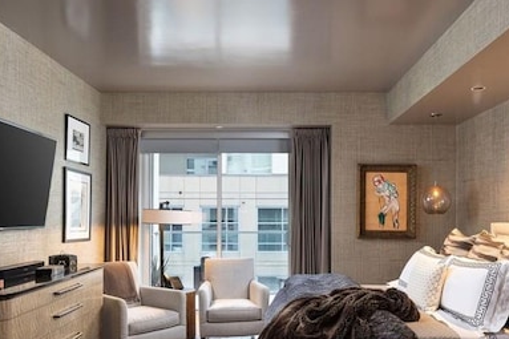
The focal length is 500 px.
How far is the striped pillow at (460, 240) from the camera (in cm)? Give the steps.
Edges: (443, 242), (473, 242)
Physical size: about 25.7 cm
Size in pixels = 473 - 443 = 30 px
Depth = focal length * physical size / size in pixels = 500 * 25.7 / 30 = 428.3 cm
